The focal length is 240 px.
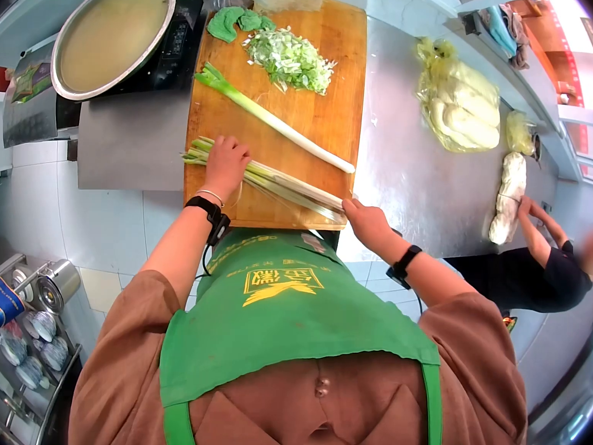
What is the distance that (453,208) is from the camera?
2.500 ft

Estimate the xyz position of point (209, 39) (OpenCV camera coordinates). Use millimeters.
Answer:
(-208, -443, 414)

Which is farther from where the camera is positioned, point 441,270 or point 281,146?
point 281,146

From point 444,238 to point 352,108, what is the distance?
61.9 centimetres

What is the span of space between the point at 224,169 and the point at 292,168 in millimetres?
188

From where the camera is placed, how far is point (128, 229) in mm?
1196

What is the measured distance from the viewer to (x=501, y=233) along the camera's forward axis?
2.790 feet

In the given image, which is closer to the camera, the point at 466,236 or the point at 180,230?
the point at 180,230

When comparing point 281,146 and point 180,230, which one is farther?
point 281,146

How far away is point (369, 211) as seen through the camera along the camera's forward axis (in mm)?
473

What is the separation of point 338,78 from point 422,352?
60.3 cm

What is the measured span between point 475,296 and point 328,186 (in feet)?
1.415

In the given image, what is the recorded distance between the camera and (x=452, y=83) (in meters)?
0.529

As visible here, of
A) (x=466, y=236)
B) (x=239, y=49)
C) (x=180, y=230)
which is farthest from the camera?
(x=466, y=236)

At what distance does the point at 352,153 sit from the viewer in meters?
0.589

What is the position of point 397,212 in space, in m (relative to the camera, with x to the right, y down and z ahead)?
(0.325, -0.033, 0.707)

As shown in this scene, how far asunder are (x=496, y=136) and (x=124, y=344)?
1159 mm

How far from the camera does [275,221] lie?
59.6 centimetres

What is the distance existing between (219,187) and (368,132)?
1.464 ft

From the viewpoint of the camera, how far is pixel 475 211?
2.646ft

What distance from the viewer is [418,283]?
0.387 metres

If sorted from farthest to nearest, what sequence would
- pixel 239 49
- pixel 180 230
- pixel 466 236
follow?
pixel 466 236 > pixel 239 49 > pixel 180 230

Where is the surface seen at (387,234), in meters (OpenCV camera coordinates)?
(0.181, 0.024, 0.444)
